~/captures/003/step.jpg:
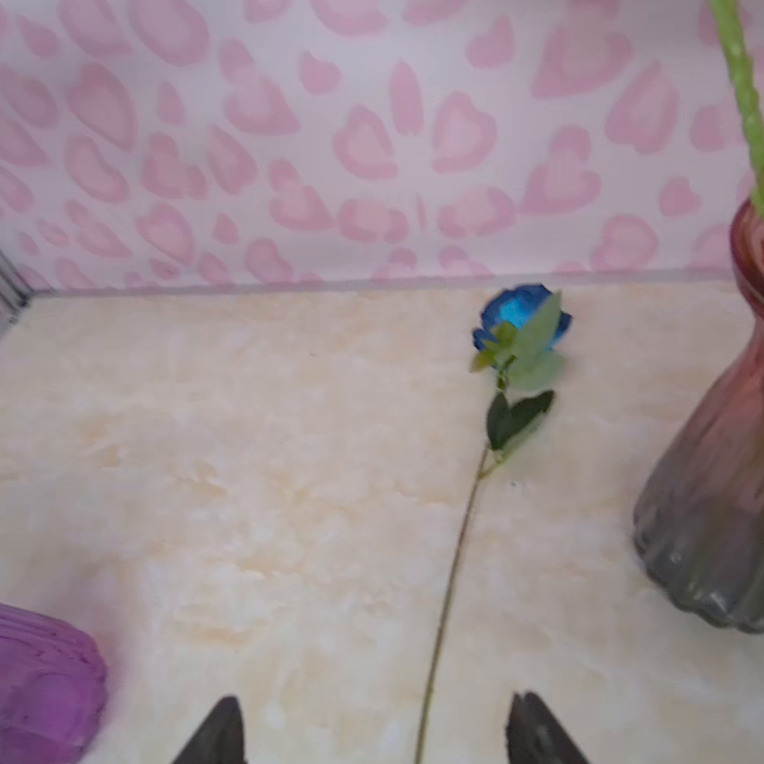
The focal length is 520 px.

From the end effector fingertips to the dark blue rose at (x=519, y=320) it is 35.8 centimeters.
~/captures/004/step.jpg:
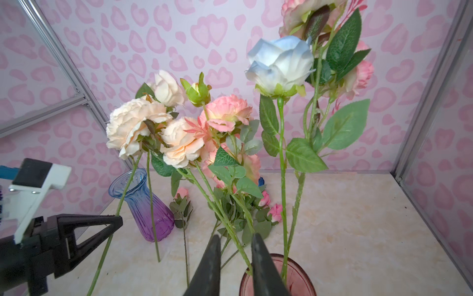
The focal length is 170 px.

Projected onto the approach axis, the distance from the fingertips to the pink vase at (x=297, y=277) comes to 6.7 centimeters.
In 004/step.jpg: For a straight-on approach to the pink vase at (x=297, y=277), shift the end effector 8.8 centimeters to the right and 16.4 centimeters down.
